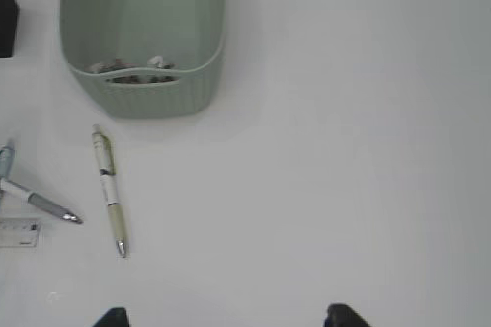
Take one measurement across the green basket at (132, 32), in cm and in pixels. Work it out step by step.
True size: about 14.6 cm
Edge pixels: (65, 58), (221, 58)
Apparent size = 221 - 65 = 156 px
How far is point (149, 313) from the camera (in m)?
0.45
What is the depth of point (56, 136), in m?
0.52
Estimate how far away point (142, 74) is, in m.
0.43
